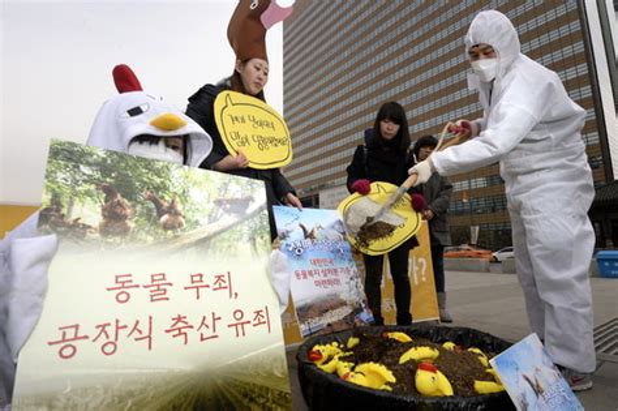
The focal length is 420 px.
Question: How far back from the lens is the pile of dirt seen at x=406, y=371? I need it in centimeters.
Answer: 157 cm.

